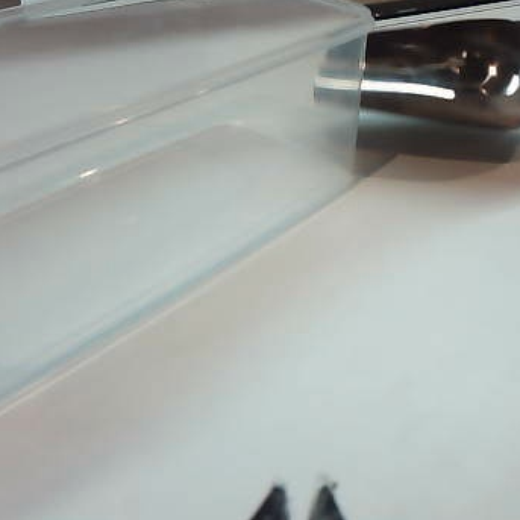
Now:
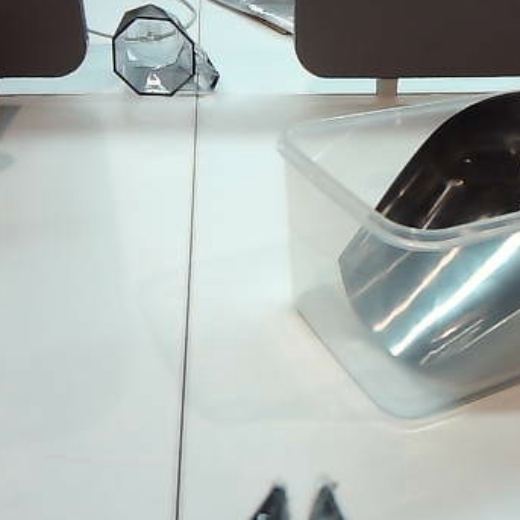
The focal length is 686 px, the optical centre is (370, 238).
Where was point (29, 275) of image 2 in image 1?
out of view
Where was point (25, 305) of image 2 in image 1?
out of view
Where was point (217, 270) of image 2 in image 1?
out of view
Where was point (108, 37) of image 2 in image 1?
out of view
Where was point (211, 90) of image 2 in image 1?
out of view
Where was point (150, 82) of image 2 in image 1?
out of view
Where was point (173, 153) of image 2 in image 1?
out of view
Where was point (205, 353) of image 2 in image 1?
out of view
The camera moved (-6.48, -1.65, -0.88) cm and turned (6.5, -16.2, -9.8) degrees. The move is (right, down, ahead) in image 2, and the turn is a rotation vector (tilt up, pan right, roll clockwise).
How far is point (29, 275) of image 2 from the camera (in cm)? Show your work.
Match in image 1: out of view, so can't triangulate
Depth ≈ 42.0 cm
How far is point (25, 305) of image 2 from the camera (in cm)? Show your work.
Match in image 1: out of view, so can't triangulate
Depth ≈ 39.4 cm
